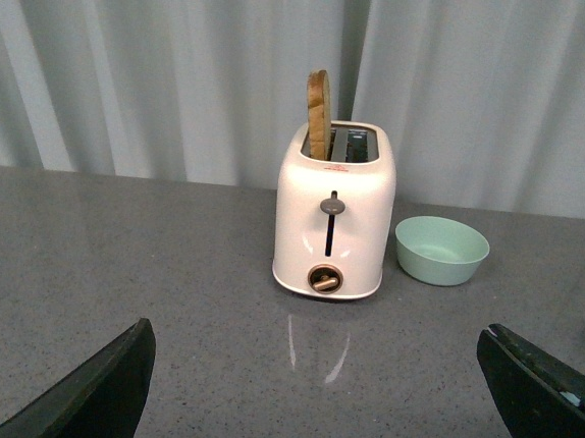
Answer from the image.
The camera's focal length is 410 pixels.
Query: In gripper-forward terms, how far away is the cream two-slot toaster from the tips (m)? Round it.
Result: 0.28 m
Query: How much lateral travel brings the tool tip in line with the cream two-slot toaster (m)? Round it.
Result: 0.05 m to the right
